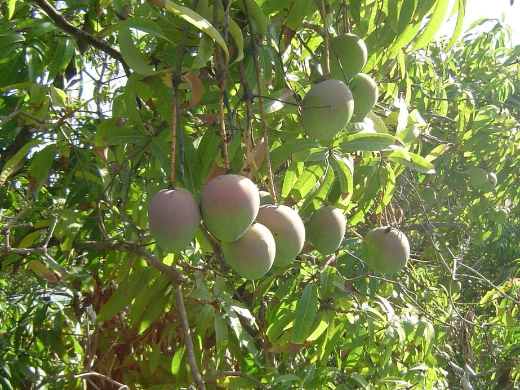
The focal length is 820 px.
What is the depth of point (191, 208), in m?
1.172
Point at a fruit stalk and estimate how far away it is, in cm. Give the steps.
Location: (177, 106)
Edges: (172, 188), (195, 1)
Apparent span = √((195 − 172)² + (188 − 1)²) = 188 px
Real span ≈ 27.8 cm
Depth = focal length × real span / apparent span = 820 × 27.8 / 188 = 121.3 cm
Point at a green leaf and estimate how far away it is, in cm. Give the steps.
Location: (138, 26)
Edges: (100, 32), (161, 28)
Apparent span = √((161 − 100)² + (32 − 28)²) = 61 px
Real span ≈ 9.1 cm
Depth = focal length × real span / apparent span = 820 × 9.1 / 61 = 122.3 cm
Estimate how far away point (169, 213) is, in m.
1.157
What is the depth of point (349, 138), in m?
1.410
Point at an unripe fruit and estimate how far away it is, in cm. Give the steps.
Location: (229, 206)
Edges: (220, 240), (237, 174)
Apparent span = √((237 − 220)² + (240 − 174)²) = 68 px
Real span ≈ 9.7 cm
Depth = focal length × real span / apparent span = 820 × 9.7 / 68 = 117.0 cm
